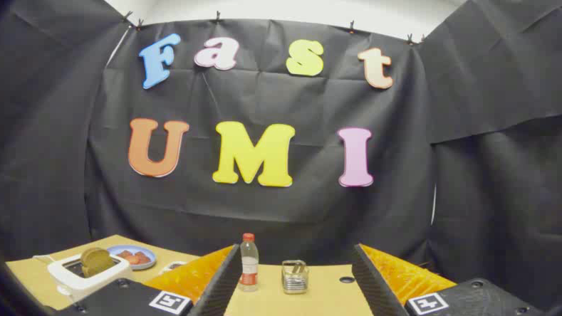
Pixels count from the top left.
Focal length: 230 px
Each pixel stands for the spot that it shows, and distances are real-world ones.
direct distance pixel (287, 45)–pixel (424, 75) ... 77.0 centimeters
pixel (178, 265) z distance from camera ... 67.0 centimeters
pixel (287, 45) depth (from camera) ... 104.9 centimeters
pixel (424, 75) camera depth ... 99.9 centimeters
